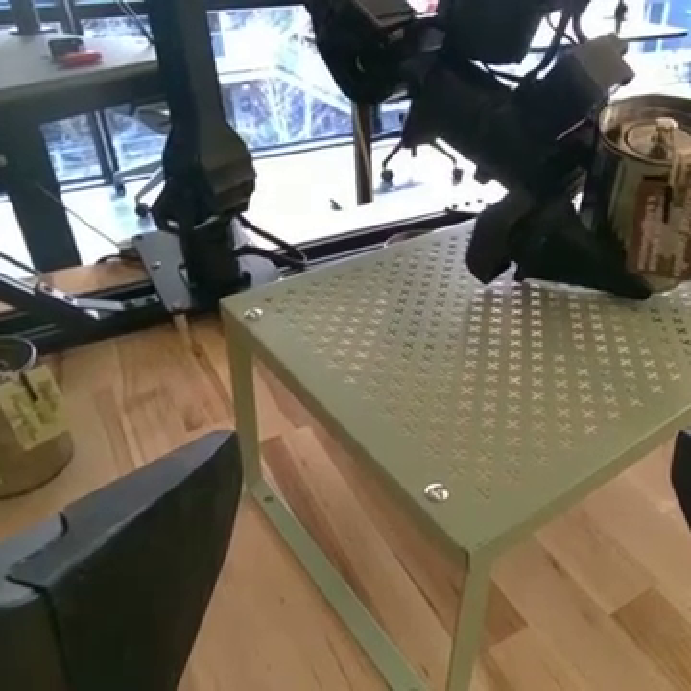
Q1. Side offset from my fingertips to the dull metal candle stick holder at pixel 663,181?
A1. 4.8 inches to the right.

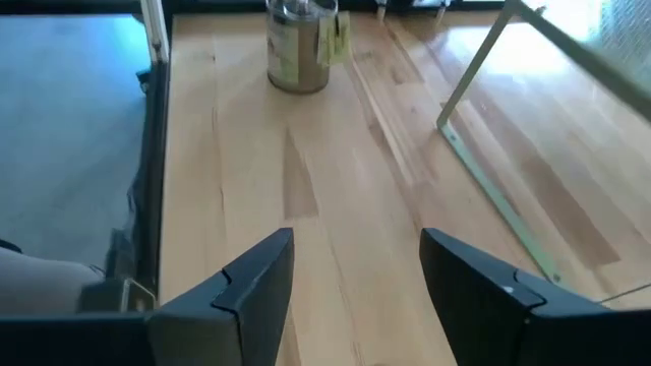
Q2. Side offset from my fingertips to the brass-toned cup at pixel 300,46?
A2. 1.7 inches to the left.

